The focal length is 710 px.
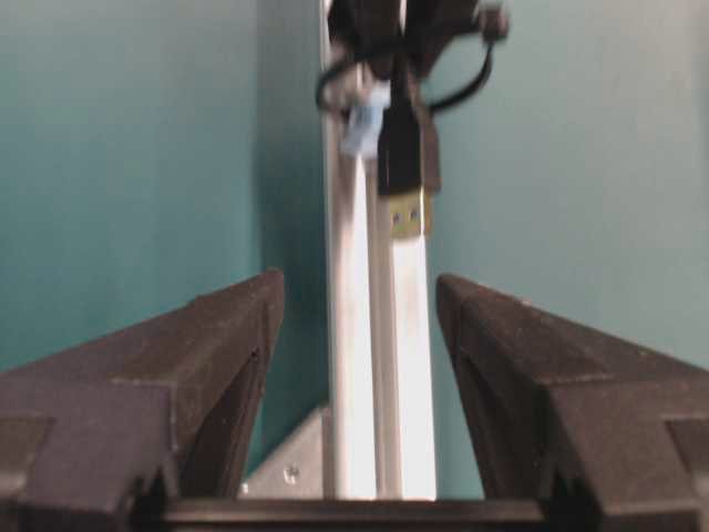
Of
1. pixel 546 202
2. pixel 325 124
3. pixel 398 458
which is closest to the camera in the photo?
pixel 398 458

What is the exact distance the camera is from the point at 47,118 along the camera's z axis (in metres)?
0.24

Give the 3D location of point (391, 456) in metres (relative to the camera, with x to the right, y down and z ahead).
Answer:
(0.014, 0.057, 0.206)

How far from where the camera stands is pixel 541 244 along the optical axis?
256 mm

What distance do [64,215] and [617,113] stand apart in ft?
0.67

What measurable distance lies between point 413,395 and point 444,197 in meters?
0.08

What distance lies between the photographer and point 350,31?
0.607 feet

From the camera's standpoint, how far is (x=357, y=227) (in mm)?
223

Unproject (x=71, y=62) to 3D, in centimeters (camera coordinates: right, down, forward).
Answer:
(-9.6, -7.0, 24.8)

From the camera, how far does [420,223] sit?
186 millimetres

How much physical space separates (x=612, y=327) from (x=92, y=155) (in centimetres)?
19.4

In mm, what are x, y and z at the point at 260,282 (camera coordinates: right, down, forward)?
(-18, 5, 157)

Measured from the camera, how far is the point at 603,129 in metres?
0.27

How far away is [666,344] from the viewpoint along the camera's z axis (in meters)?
0.25

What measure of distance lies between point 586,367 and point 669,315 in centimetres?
18.0

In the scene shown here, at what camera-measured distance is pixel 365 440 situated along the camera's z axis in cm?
20.8

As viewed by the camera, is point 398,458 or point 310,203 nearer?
point 398,458

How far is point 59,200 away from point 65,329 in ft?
0.15

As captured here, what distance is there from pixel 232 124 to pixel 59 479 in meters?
0.18

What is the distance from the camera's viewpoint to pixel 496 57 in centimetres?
26.6

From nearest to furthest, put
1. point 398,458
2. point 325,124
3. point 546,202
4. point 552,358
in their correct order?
point 552,358 < point 398,458 < point 325,124 < point 546,202

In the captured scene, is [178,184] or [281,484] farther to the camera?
[178,184]
